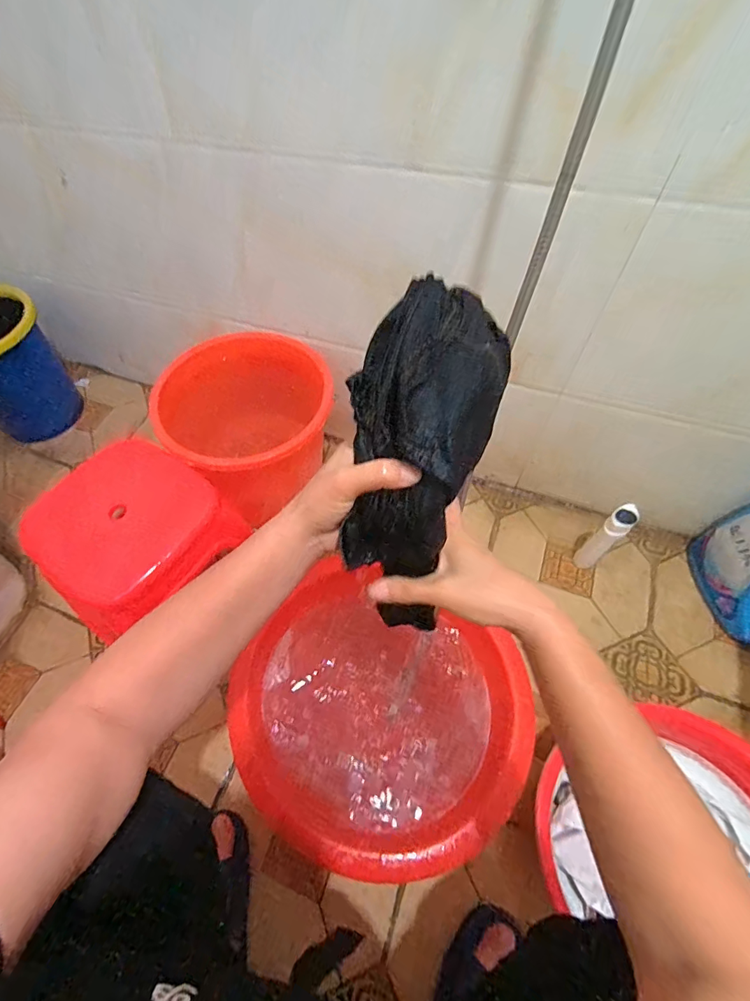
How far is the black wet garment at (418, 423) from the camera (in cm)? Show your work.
Endpoints: (468, 289), (354, 570)
True size ≈ 24.7 cm
Apparent size = sqrt((468 - 354)^2 + (570 - 289)^2) = 303 px
Focal length ≈ 450 px
Depth = focal length * true size / apparent size = 450 * 24.7 / 303 = 36.7 cm
